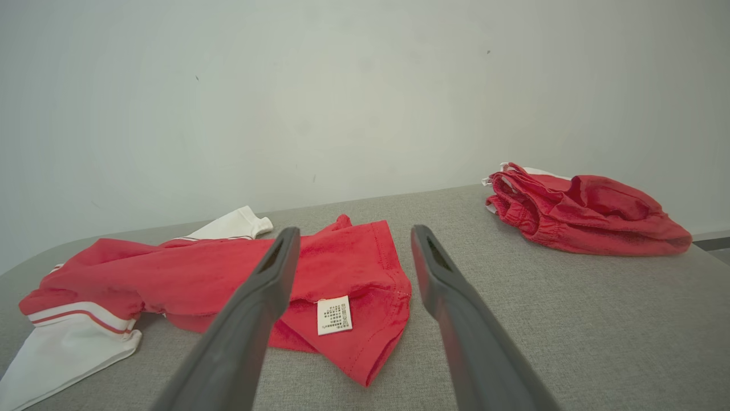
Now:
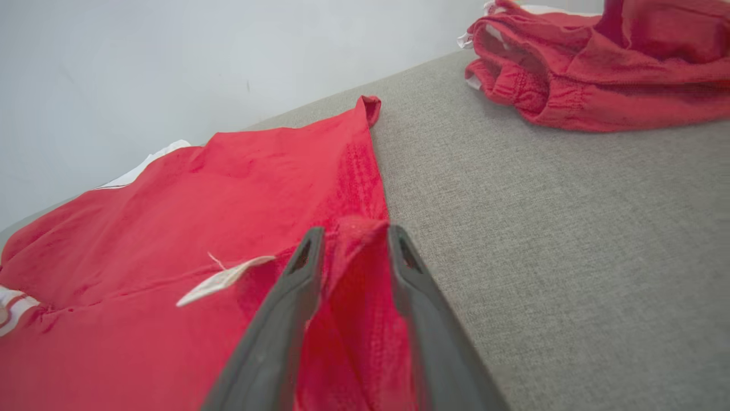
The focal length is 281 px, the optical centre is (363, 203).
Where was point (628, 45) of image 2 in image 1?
[585, 205]
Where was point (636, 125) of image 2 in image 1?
[593, 251]
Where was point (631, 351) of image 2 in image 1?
[582, 369]
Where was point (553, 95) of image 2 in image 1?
[541, 225]
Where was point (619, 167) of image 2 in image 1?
[581, 274]
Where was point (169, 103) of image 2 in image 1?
[252, 176]
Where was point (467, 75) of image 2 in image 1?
[487, 203]
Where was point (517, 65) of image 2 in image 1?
[520, 204]
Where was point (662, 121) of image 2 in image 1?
[609, 251]
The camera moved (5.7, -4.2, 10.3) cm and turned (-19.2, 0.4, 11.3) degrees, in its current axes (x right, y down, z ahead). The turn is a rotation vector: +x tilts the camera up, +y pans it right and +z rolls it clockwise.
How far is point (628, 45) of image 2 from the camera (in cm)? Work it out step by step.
In image 1: (585, 205)
Lens distortion: too large to triangulate
Estimated depth: about 14.7 cm
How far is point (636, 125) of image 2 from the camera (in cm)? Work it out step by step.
In image 1: (593, 251)
Lens distortion: too large to triangulate
Estimated depth: about 16.6 cm
